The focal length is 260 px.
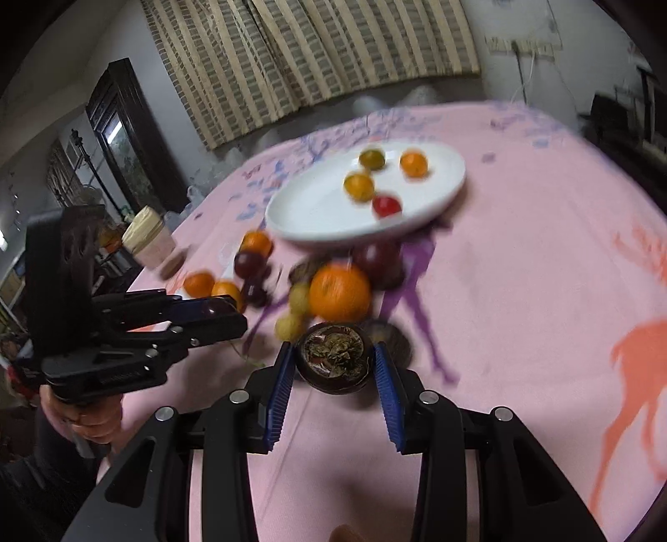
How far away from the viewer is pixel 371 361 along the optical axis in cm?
11.3

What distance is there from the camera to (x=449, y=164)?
0.896 feet

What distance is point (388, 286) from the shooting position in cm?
19.5

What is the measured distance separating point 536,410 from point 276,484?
157 millimetres

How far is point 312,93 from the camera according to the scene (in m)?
0.818

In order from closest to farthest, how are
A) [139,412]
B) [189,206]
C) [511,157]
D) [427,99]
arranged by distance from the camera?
[139,412] → [511,157] → [427,99] → [189,206]

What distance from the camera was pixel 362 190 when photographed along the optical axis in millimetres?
283

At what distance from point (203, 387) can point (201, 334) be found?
8.9 cm

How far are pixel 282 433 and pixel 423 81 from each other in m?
1.213

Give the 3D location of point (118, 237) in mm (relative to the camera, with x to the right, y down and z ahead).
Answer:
(-2345, -502, 2011)

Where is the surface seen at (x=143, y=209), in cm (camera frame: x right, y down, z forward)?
(-34.5, -13.3, 35.2)

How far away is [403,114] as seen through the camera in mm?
555

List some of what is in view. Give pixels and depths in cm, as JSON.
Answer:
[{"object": "dark brown wrinkled fruit", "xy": [334, 360], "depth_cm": 11.1}, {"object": "lidded cup", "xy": [148, 238], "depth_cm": 33.6}]

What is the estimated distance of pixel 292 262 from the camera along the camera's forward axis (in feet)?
0.895

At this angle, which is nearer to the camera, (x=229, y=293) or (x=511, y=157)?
(x=229, y=293)

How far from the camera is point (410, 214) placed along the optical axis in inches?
7.93

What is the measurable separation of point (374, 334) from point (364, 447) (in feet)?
0.226

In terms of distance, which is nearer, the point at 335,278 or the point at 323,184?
the point at 335,278
